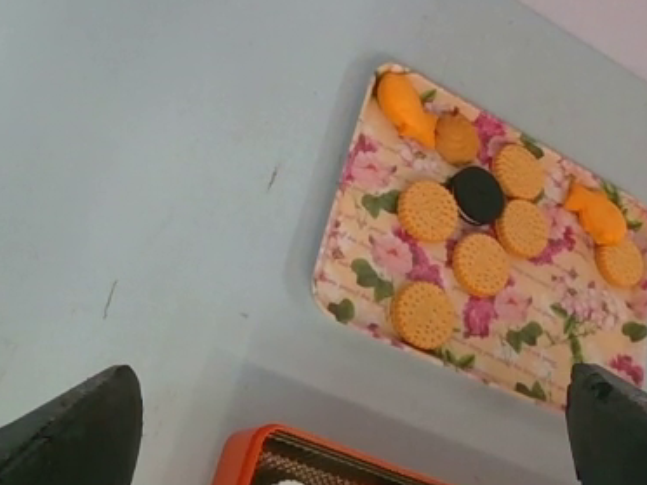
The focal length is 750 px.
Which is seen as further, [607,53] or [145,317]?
[607,53]

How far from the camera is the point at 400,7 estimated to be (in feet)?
2.01

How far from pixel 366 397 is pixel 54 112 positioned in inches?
10.56

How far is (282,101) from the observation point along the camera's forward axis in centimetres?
54.2

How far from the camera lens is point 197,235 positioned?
19.10 inches

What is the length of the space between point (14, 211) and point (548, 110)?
1.444ft

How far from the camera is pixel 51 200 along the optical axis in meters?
0.45

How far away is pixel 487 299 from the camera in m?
0.56

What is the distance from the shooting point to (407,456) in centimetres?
50.0

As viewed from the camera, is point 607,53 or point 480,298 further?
point 607,53

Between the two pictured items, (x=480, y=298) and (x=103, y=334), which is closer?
(x=103, y=334)

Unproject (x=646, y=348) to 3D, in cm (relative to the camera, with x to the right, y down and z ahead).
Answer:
(27.6, 9.1, 62.1)

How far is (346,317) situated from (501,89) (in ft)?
0.85

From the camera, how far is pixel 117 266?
458 millimetres

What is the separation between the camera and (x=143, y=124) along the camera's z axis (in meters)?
0.49

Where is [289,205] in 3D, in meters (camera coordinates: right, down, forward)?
(-0.023, -0.024, 0.519)

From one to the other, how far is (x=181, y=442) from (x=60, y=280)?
118mm

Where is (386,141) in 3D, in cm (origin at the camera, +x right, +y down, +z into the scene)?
(4.8, -7.5, 56.6)

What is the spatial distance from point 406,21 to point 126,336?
0.34 meters

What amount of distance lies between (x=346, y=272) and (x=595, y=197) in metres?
0.25

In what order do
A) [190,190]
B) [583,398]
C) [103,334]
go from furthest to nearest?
1. [190,190]
2. [103,334]
3. [583,398]

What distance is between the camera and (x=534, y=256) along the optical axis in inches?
23.02

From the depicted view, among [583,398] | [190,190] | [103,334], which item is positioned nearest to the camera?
[583,398]
